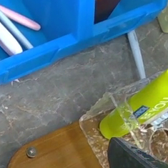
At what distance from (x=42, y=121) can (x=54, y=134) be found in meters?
0.038

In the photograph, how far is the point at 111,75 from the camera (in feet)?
1.498

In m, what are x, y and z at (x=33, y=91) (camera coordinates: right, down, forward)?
(-0.066, 0.009, 0.397)

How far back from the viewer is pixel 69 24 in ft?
1.279

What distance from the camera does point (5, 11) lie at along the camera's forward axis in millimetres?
418

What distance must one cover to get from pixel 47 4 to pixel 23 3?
5.8 cm

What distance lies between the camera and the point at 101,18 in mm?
458

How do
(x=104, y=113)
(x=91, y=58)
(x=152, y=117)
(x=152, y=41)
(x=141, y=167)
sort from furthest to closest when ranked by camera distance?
(x=152, y=41)
(x=91, y=58)
(x=104, y=113)
(x=152, y=117)
(x=141, y=167)

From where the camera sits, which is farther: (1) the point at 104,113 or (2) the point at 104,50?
(2) the point at 104,50

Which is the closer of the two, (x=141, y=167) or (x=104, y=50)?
(x=141, y=167)

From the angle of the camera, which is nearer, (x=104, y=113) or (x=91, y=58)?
(x=104, y=113)

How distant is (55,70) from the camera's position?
0.425m

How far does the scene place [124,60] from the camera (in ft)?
1.573

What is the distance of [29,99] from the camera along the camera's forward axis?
389 mm

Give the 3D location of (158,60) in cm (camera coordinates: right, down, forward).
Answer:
(10.9, -3.5, 50.5)

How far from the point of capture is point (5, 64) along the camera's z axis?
33.7cm

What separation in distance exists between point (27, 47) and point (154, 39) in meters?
0.217

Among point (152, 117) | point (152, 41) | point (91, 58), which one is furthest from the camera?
point (152, 41)

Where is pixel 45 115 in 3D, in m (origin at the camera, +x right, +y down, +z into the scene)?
(-0.050, 0.040, 0.388)

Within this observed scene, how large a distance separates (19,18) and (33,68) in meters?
0.086

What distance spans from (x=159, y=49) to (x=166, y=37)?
0.100 ft

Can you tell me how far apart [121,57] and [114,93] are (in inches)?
7.08

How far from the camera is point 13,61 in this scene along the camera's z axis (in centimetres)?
34.3
